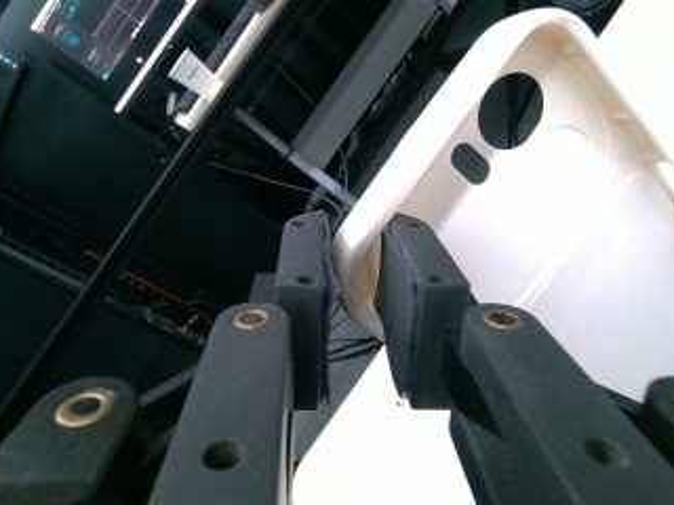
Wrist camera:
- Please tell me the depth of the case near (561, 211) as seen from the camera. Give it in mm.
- 121 millimeters
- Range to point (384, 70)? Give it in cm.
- 155.2 centimeters
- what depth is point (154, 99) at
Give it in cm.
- 137.2 centimeters
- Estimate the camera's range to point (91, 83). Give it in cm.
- 121.8 centimeters
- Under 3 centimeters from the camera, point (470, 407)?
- no
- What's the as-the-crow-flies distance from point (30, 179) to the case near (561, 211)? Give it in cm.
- 160.5 centimeters
